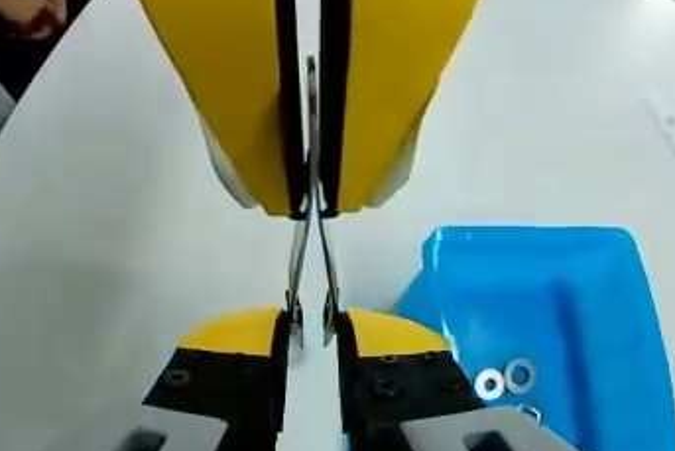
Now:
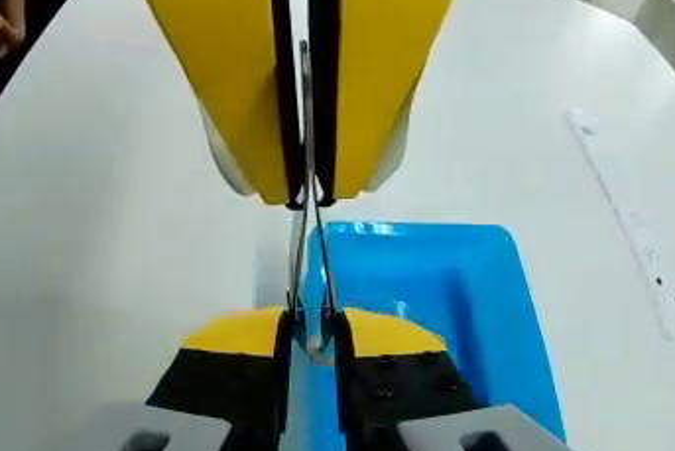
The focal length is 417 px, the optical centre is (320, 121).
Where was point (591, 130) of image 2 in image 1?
[674, 123]
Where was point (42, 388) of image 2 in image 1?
[77, 423]
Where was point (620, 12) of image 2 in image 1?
[672, 1]
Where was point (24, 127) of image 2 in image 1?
[62, 108]
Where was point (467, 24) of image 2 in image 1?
[545, 3]
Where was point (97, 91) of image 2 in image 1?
[148, 67]
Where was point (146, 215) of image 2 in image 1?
[209, 212]
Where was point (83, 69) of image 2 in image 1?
[132, 44]
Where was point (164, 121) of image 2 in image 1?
hidden
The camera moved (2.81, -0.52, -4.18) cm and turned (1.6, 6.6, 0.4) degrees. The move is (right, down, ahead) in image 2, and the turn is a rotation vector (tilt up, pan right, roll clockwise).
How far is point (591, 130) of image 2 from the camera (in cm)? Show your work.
In image 1: (674, 123)
Lens distortion: too large to triangulate
Depth by eye ≈ 42.3 cm
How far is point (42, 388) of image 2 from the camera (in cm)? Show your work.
In image 1: (77, 423)
Lens distortion: too large to triangulate
Depth by eye ≈ 14.4 cm
